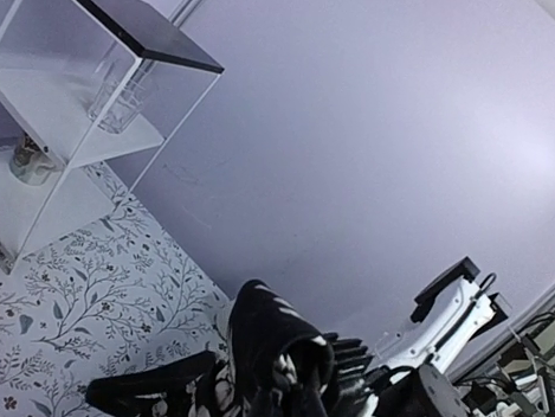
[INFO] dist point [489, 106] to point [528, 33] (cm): 18.7
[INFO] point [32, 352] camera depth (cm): 42.7
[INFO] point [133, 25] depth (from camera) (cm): 41.4
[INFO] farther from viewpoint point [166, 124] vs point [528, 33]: point [166, 124]
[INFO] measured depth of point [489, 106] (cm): 72.7
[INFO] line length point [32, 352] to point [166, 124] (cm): 62.6
